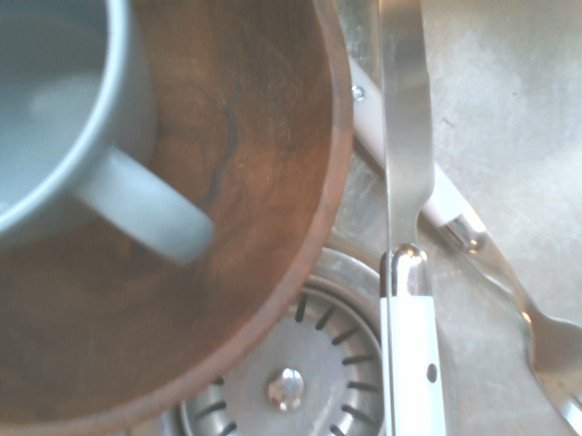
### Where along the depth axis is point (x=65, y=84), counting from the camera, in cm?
18.7 cm

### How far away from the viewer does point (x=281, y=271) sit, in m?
0.156 m

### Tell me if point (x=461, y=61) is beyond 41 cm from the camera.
No

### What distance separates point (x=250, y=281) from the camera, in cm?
17.2 cm

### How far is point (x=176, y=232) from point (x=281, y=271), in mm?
41 mm

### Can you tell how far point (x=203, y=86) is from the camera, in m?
0.199 m

